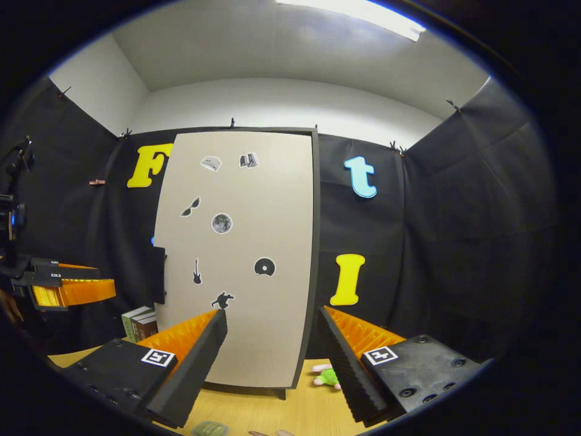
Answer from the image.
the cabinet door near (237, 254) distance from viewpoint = 13.7 in.
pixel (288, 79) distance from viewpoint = 50.1 in.
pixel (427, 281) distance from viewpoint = 27.0 in.
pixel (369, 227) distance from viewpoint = 36.0 in.
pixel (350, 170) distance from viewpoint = 38.1 in.
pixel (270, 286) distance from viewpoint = 13.2 in.
